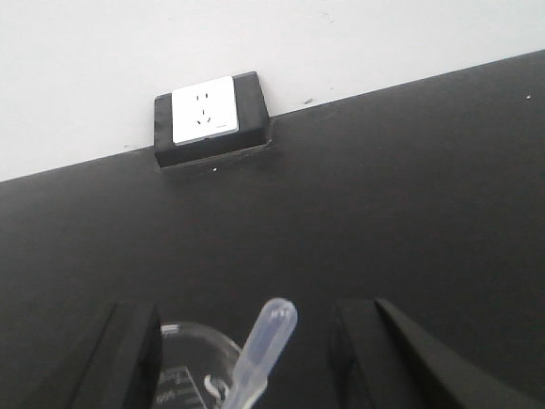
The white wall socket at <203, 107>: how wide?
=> 0.084 m
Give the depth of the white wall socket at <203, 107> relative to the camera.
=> 0.597 m
